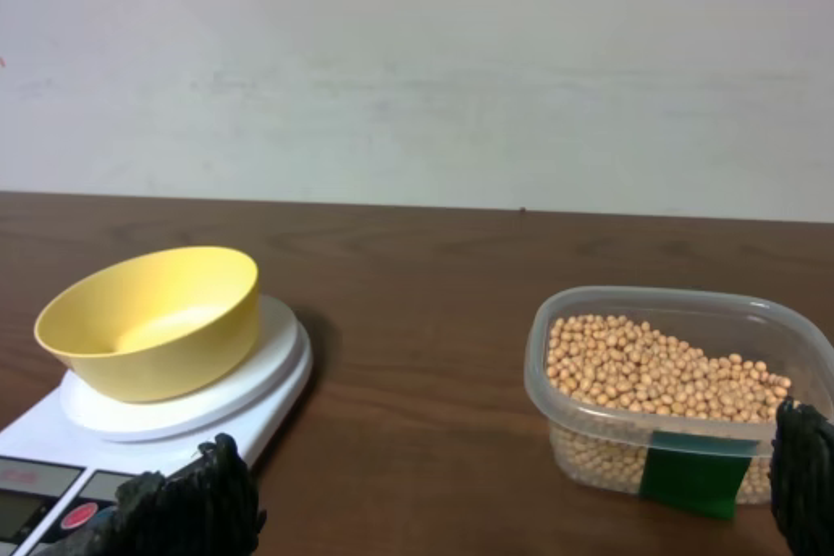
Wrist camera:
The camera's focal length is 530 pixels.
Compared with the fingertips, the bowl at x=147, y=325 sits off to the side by 0.234m left.
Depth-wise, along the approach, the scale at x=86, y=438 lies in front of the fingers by 0.161m.
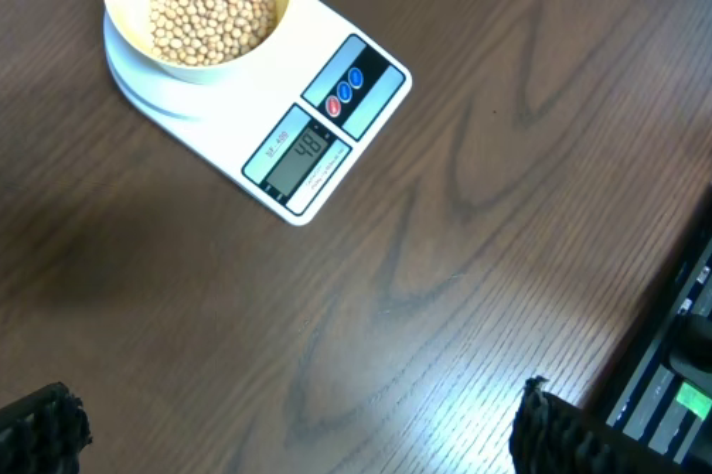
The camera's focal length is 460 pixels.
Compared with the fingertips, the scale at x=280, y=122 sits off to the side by 0.017m left.
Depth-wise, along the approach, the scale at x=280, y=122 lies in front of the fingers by 0.280m.
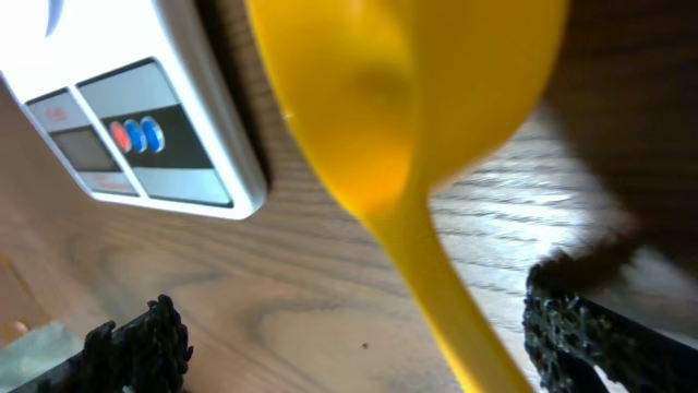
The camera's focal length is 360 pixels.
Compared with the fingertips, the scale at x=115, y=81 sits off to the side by 0.081m left.
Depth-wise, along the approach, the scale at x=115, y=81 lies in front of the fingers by 0.057m.
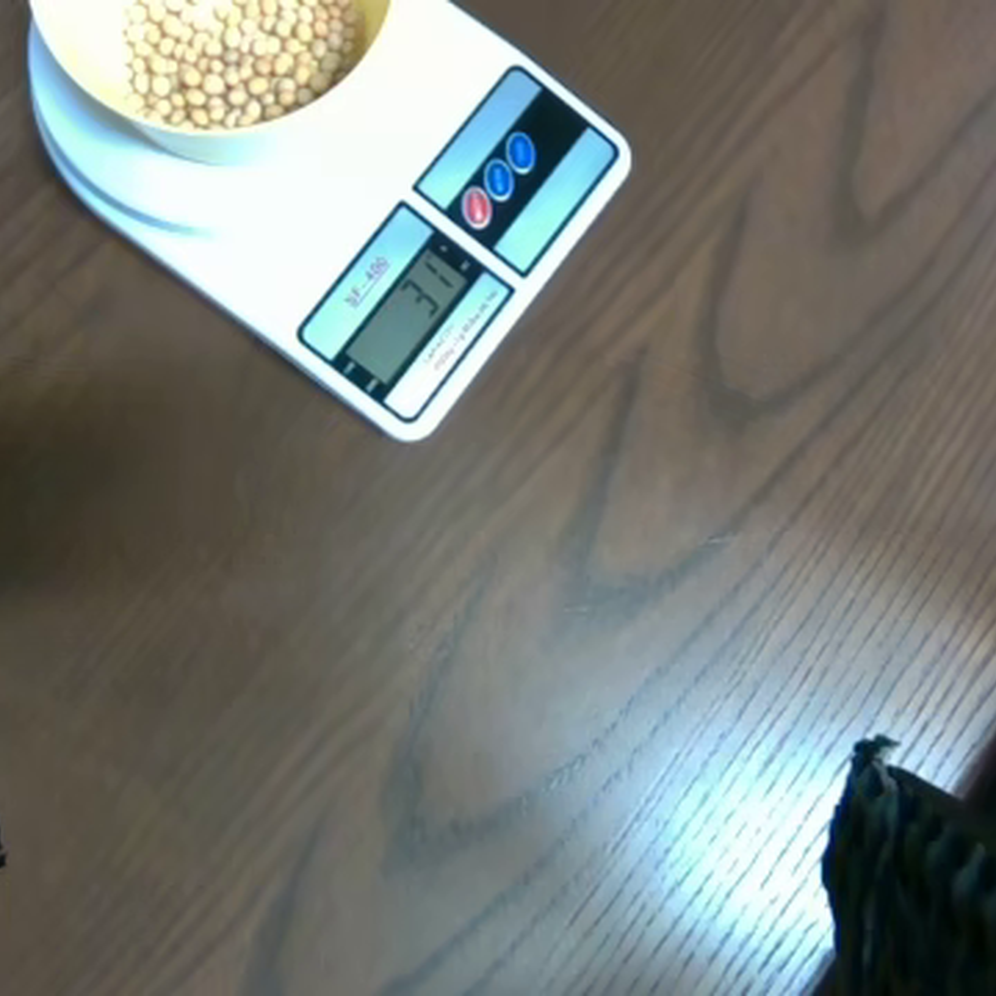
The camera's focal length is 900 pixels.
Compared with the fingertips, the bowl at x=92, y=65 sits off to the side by 0.110m left.
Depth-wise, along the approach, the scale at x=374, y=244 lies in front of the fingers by 0.279m.
